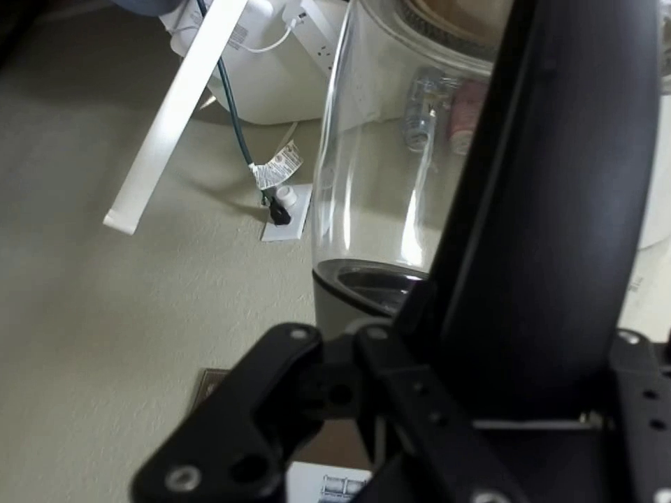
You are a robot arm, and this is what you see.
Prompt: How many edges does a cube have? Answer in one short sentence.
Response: A cube has twelve edges.

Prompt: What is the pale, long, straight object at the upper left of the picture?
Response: A flat white strip or bar

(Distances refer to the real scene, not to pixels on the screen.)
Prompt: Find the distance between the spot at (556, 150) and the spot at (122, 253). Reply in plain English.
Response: roughly 94 centimetres

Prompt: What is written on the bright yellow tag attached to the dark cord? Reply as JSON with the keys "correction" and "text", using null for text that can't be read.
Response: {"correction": "The tag on the cord is white, not bright yellow.", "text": null}

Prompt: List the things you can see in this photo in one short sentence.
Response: There is a clear container with a dark base, a dark cord with a white tag, a white power strip, a pale wall and black gripper parts.

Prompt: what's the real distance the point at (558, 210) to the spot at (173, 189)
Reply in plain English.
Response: The distance is about 96 centimetres.

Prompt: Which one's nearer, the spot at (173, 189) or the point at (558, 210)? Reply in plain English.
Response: The point at (558, 210), by the look of it.

